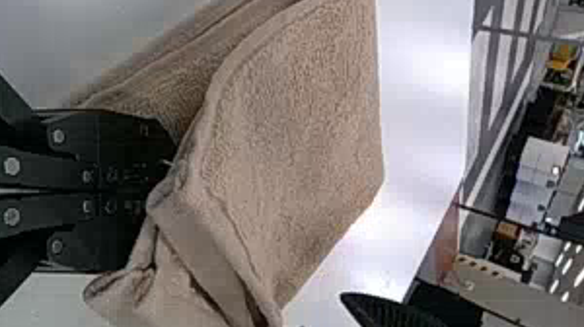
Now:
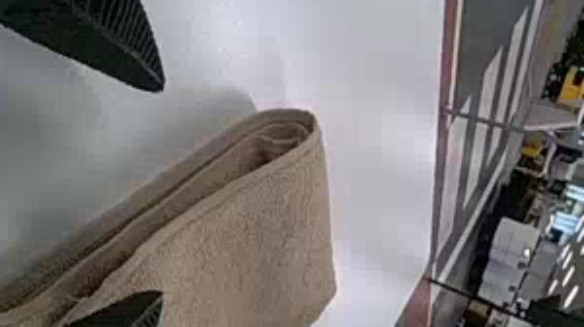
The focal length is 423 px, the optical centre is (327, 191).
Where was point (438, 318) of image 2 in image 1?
[468, 242]
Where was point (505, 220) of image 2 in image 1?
[532, 140]
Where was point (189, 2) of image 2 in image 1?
out of view
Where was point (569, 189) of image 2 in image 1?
out of view
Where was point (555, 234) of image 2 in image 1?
out of view
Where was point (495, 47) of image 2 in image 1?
out of view
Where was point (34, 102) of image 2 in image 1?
out of view
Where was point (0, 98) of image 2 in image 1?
out of view
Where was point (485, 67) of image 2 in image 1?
out of view
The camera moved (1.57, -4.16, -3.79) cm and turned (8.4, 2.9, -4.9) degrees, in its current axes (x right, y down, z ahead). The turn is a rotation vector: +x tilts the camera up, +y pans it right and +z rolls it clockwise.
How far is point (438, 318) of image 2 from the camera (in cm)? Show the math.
Same point in image 1: (468, 242)
Lens distortion: small
Corrected for the turn = (468, 242) rotated by (-8.4, -2.9, 4.9) degrees = (441, 316)
Disparity in x = 441 - 438 = 3 px, too small to triangulate
Depth by eye: about 695.6 cm
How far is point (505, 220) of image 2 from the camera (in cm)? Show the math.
Same point in image 1: (532, 140)
Lens distortion: small
Corrected for the turn = (532, 140) rotated by (-8.4, -2.9, 4.9) degrees = (506, 219)
Disparity in x = 506 - 505 = 1 px, too small to triangulate
Depth by eye: about 815.4 cm
